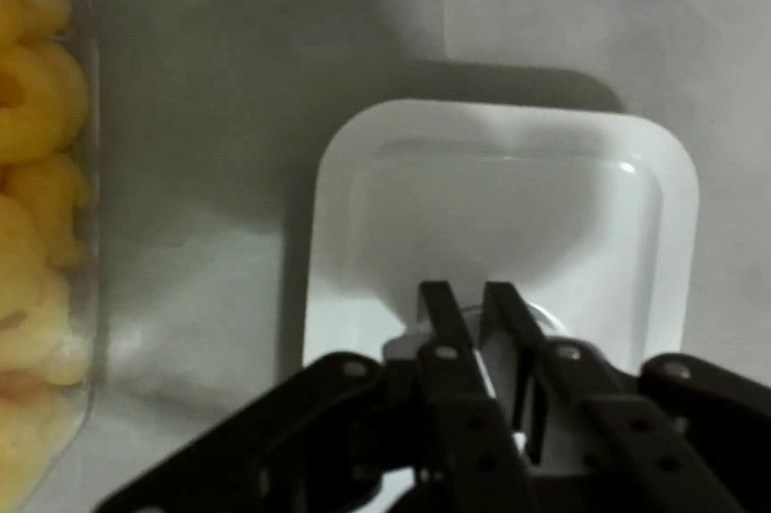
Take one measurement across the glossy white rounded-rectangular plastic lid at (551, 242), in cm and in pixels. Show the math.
True size ≈ 12.2 cm
Opposite edges: (313, 228), (691, 251)
Size in the image = √((691 − 313)² + (251 − 228)²) = 379 px
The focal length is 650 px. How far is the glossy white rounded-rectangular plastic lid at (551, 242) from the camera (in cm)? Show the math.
Depth = focal length × true size ÷ size in the image = 650 × 12.2 ÷ 379 = 20.9 cm
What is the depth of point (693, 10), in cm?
19.9
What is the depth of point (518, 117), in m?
0.199
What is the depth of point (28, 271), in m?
0.163
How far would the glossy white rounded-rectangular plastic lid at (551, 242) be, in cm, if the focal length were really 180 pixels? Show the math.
Depth = focal length × true size ÷ size in the image = 180 × 12.2 ÷ 379 = 5.8 cm
